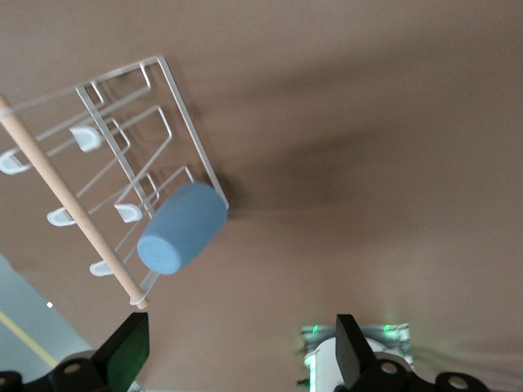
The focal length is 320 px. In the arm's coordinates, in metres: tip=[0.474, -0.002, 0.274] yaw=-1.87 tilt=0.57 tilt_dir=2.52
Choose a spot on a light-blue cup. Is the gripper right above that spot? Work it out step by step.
Light-blue cup: at (181, 227)
Where the gripper would land: (298, 120)
Error right in the image ≈ -0.113 m
Error up in the image ≈ -0.081 m
Image right, in the arm's axes = (cos(yaw), sin(yaw)) = (cos(-1.87), sin(-1.87)) = (-0.295, -0.956)
Image up, in the arm's axes = (-sin(yaw), cos(yaw)) = (0.956, -0.295)
Move = error right × image right + error up × image up = -0.113 × (-0.295, -0.956) + (-0.081) × (0.956, -0.295) = (-0.044, 0.132) m
Goal = tip + move = (0.474, -0.002) + (-0.044, 0.132) = (0.430, 0.130) m
Length of the move = √((-0.044)² + 0.132²) = 0.139 m
Lined up (within 0.02 m)? 0.139 ≥ 0.02, so no
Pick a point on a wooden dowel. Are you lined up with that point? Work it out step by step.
Wooden dowel: at (69, 200)
Where the gripper would land: (298, 120)
Error right in the image ≈ -0.196 m
Error up in the image ≈ -0.023 m
Image right, in the arm's axes = (cos(yaw), sin(yaw)) = (cos(-1.87), sin(-1.87)) = (-0.295, -0.956)
Image up, in the arm's axes = (-sin(yaw), cos(yaw)) = (0.956, -0.295)
Move = error right × image right + error up × image up = -0.196 × (-0.295, -0.956) + (-0.023) × (0.956, -0.295) = (0.036, 0.194) m
Goal = tip + move = (0.474, -0.002) + (0.036, 0.194) = (0.510, 0.192) m
Length of the move = √(0.036² + 0.194²) = 0.197 m
Lined up (within 0.02 m)? 0.197 ≥ 0.02, so no
